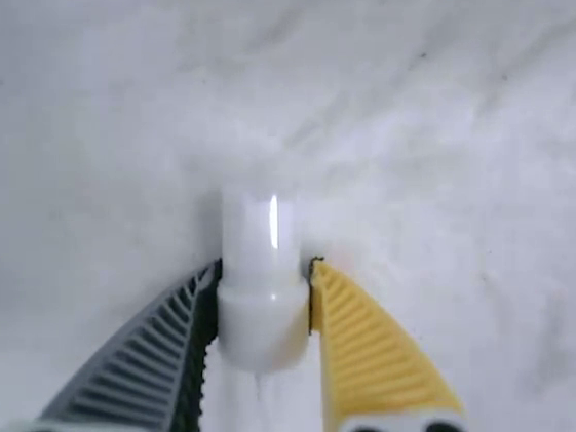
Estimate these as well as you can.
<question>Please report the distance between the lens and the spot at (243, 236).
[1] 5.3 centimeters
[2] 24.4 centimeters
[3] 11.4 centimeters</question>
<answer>[3] 11.4 centimeters</answer>
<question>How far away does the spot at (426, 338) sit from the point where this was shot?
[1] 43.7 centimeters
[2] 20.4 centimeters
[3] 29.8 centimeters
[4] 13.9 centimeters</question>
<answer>[4] 13.9 centimeters</answer>
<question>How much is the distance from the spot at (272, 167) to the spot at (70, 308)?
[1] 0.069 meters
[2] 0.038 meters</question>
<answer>[1] 0.069 meters</answer>
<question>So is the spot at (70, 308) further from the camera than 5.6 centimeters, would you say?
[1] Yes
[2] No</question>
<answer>[1] Yes</answer>
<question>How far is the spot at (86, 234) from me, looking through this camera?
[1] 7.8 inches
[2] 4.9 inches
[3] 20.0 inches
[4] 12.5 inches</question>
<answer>[2] 4.9 inches</answer>
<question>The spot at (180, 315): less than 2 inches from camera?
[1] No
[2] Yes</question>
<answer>[1] No</answer>
